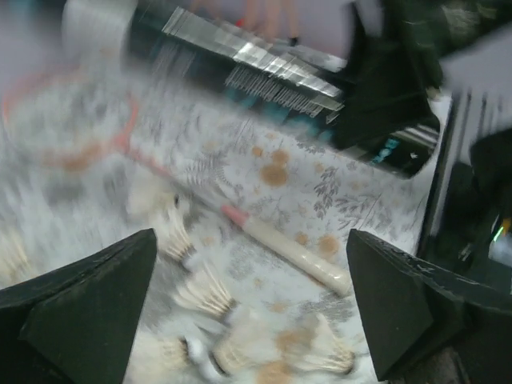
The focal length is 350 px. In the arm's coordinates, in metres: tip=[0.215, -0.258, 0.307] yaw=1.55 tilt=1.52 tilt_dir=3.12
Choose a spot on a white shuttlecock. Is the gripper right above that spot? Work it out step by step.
White shuttlecock: at (320, 354)
Going straight down, the gripper lands at: (242, 369)
Offset right in the image ≈ 0.090 m
Offset up in the image ≈ 0.018 m
Image right, in the arm's axes = (cos(yaw), sin(yaw)) = (cos(1.55), sin(1.55)) = (0.021, 1.000)
Image up, in the arm's axes = (-sin(yaw), cos(yaw)) = (-1.000, 0.021)
Move = offset right × image right + offset up × image up = 0.090 × (0.021, 1.000) + 0.018 × (-1.000, 0.021) = (-0.016, 0.090) m
Goal = tip + move = (0.215, -0.258) + (-0.016, 0.090) = (0.199, -0.168) m
Length of the move = √((-0.016)² + 0.090²) = 0.091 m
Lined up (within 0.02 m)? 0.091 ≥ 0.02, so no
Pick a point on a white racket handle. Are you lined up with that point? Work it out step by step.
White racket handle: at (330, 274)
Going straight down, the gripper lands at: (242, 369)
Offset right in the image ≈ 0.108 m
Offset up in the image ≈ 0.108 m
Image right, in the arm's axes = (cos(yaw), sin(yaw)) = (cos(1.55), sin(1.55)) = (0.021, 1.000)
Image up, in the arm's axes = (-sin(yaw), cos(yaw)) = (-1.000, 0.021)
Move = offset right × image right + offset up × image up = 0.108 × (0.021, 1.000) + 0.108 × (-1.000, 0.021) = (-0.106, 0.110) m
Goal = tip + move = (0.215, -0.258) + (-0.106, 0.110) = (0.109, -0.148) m
Length of the move = √((-0.106)² + 0.110²) = 0.153 m
Lined up (within 0.02 m)? 0.153 ≥ 0.02, so no
